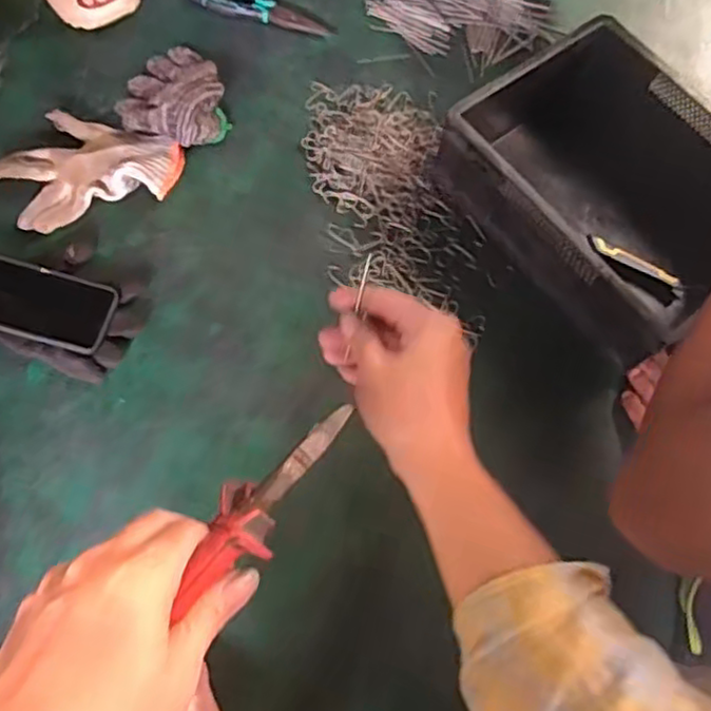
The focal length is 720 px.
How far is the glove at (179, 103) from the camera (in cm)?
87.1
